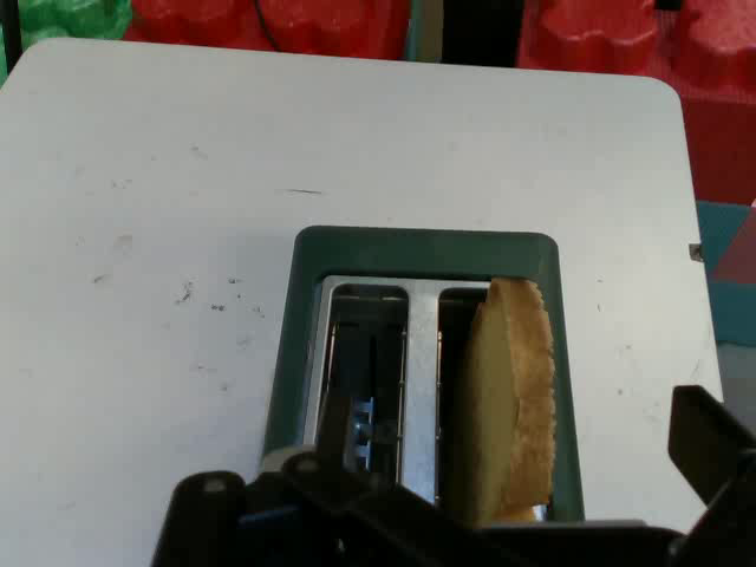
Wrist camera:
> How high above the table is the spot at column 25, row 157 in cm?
0.0 cm
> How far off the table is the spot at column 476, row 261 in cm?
17.1 cm
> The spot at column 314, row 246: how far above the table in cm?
16.7 cm
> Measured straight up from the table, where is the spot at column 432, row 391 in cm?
16.8 cm
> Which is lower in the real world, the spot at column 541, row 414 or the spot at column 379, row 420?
the spot at column 379, row 420
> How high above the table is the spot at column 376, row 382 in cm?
8.7 cm
